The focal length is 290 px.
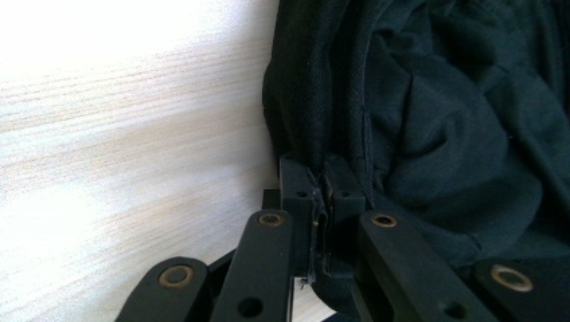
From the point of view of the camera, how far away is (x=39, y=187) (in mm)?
108

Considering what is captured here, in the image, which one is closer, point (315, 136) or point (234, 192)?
point (315, 136)

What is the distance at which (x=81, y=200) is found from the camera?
114mm

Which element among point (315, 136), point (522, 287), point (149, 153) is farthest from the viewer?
point (149, 153)

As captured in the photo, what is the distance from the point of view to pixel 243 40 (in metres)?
0.132

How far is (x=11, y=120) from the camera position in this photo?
10.2 centimetres

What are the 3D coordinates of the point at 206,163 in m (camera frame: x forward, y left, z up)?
(0.133, 0.036, -0.001)

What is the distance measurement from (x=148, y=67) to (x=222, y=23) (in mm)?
37

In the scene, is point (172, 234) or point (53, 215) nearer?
point (53, 215)

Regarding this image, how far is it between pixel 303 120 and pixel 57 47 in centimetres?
9.2

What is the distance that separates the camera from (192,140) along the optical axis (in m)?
0.129

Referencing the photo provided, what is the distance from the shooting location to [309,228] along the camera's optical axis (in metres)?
0.084

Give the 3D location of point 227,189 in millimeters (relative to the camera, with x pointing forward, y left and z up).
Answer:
(139, 27, -14)

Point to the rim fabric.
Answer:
(321, 195)

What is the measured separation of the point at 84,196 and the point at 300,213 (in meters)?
0.089

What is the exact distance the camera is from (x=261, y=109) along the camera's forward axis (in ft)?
0.460

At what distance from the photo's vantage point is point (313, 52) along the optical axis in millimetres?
94

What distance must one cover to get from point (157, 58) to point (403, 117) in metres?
0.113
